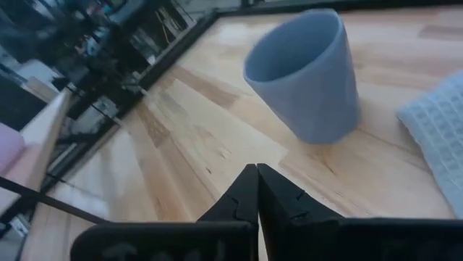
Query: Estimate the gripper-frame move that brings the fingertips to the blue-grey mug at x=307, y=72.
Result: 1.7 inches right, 1.4 inches up, 2.9 inches forward
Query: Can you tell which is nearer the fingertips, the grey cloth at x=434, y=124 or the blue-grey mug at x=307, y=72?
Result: blue-grey mug
